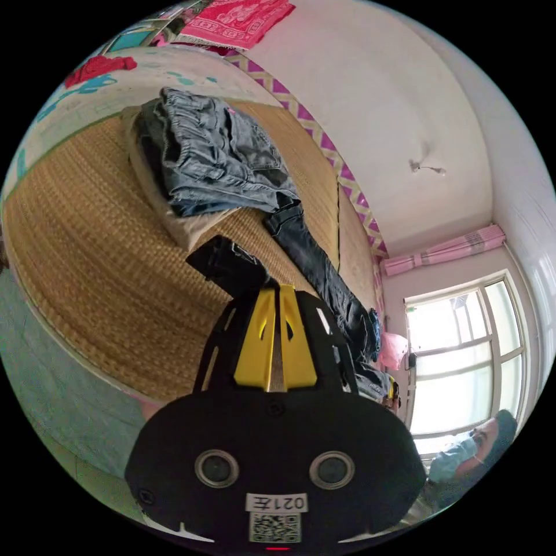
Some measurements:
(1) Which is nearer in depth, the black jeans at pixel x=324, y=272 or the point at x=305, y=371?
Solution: The point at x=305, y=371.
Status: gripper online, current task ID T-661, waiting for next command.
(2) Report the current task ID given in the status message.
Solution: T-661
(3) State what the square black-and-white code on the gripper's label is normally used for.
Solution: Being scanned for information
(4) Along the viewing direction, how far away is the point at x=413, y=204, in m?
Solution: 1.57m.
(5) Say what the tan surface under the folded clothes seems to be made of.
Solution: It seems to be made of woven straw or a similar plant fibre.
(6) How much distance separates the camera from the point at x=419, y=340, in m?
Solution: 1.62m.
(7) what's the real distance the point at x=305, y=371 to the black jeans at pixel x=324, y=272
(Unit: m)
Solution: 0.58m.
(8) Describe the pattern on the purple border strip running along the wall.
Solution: It has a repeating zigzag pattern of diamonds and triangles in purple and pale tones.
